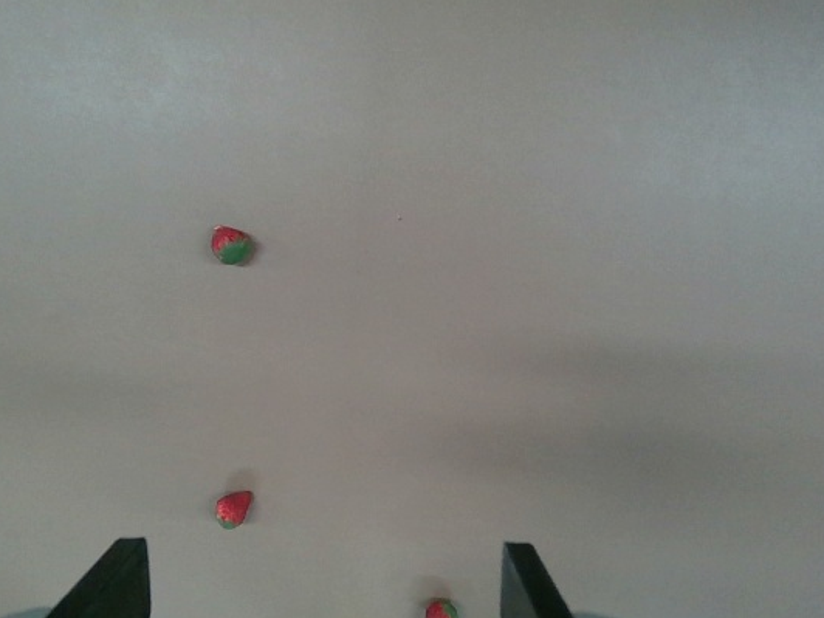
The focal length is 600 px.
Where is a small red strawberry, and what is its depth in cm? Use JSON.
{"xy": [231, 508], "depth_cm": 57.8}
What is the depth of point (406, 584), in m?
0.618
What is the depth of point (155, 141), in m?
0.515
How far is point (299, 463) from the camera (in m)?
0.587
